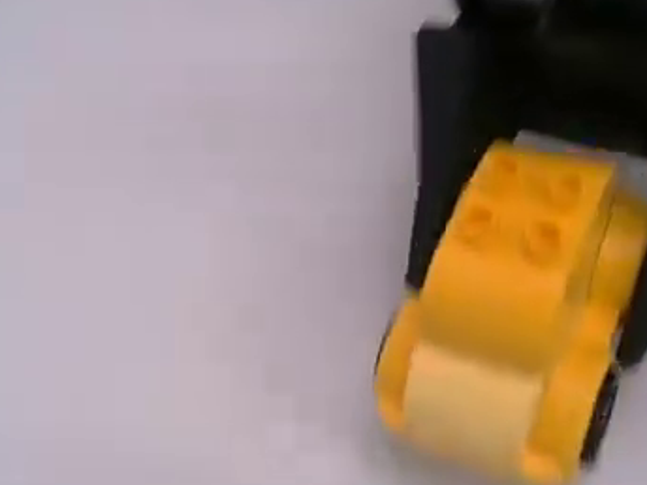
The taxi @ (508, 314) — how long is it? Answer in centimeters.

It's about 8 cm long.

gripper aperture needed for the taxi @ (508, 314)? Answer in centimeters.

5 cm, roughly.

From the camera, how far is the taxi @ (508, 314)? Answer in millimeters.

I'd estimate 170 mm.

